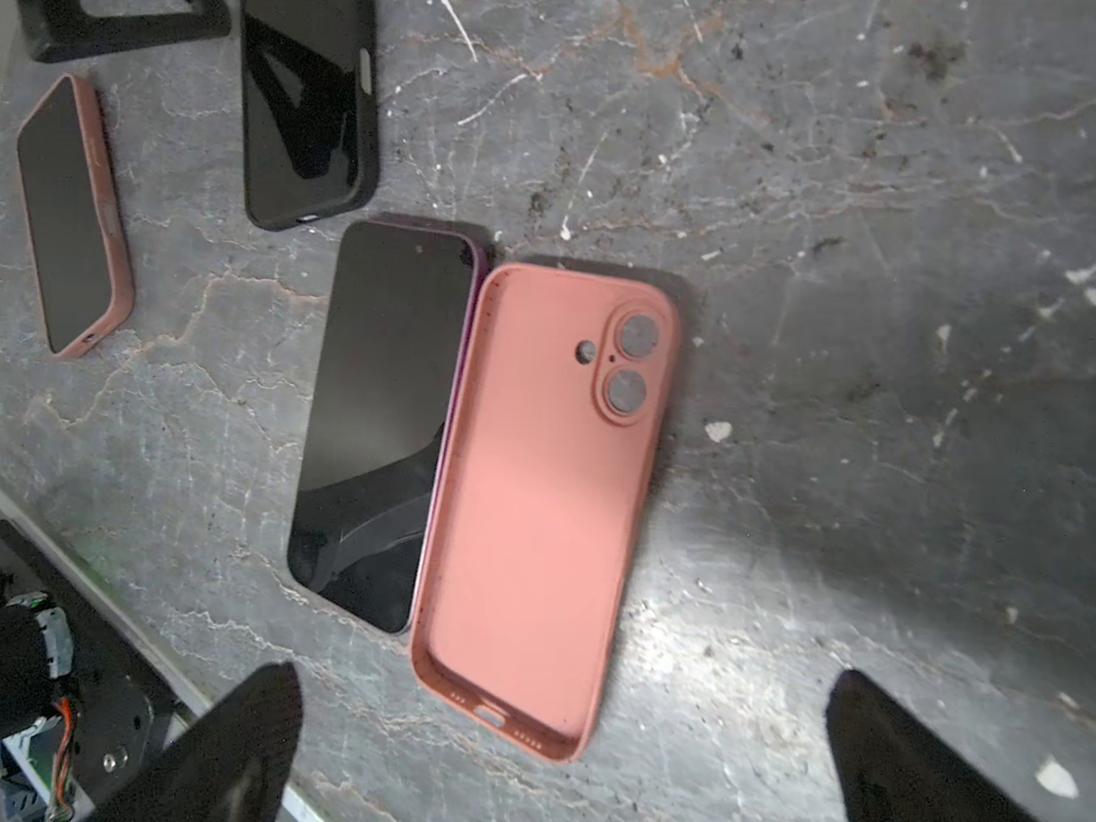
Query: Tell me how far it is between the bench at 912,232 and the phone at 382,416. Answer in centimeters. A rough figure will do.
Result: Approx. 19cm.
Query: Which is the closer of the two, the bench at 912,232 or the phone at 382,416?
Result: The bench.
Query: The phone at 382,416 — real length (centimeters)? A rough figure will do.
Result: Approx. 15cm.
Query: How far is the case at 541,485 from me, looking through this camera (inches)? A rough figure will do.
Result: Approx. 8in.
